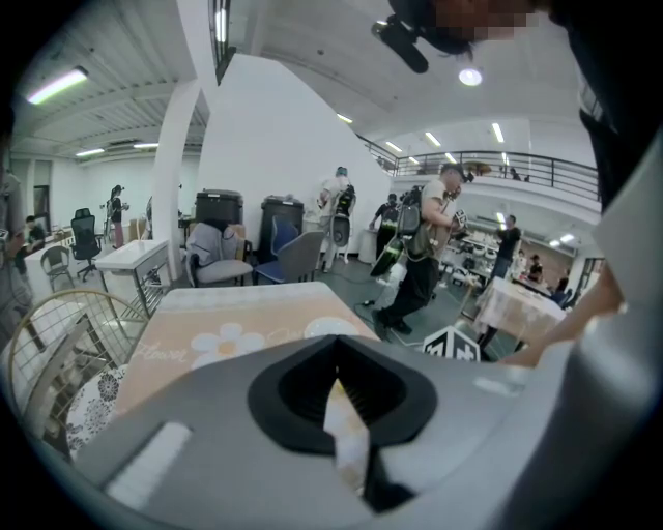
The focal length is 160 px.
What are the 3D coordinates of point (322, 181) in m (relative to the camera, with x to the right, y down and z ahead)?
(-0.170, -1.455, 2.733)

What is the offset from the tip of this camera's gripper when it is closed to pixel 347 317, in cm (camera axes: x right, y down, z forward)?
(4.4, 13.9, 38.6)

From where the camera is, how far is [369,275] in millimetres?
2683

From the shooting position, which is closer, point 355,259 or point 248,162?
point 248,162

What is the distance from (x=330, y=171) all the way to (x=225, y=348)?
3100 mm

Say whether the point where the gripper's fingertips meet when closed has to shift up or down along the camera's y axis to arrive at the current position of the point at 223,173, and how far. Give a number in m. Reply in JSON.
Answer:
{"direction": "up", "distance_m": 1.341}

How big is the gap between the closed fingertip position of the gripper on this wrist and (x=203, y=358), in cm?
34.9

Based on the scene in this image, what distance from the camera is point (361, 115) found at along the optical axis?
498.8cm

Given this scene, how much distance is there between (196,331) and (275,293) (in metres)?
0.290

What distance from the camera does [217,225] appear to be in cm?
117.5

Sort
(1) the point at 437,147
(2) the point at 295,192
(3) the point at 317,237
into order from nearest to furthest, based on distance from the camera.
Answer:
(3) the point at 317,237
(2) the point at 295,192
(1) the point at 437,147

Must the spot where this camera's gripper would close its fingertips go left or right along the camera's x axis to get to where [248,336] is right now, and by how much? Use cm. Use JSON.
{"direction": "left", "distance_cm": 21.7}

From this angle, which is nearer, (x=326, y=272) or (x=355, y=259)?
(x=326, y=272)

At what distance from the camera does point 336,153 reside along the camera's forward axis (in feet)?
8.728

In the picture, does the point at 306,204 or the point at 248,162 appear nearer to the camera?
the point at 248,162

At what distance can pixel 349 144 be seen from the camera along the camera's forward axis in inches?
107.31

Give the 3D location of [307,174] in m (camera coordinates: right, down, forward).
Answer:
(-0.434, -1.503, 2.537)

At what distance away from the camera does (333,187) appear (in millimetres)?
1984

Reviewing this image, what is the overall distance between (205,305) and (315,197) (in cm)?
270.8

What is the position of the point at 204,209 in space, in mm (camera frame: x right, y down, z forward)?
(-1433, -563, 1429)

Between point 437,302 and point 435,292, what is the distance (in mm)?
419

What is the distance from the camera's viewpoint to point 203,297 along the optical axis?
42.6 cm

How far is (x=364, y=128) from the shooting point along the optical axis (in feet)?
18.973

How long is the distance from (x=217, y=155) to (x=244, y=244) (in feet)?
5.755

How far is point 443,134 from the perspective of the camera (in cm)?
425.1

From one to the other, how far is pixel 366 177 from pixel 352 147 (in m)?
0.713

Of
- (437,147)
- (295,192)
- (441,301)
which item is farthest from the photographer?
(437,147)
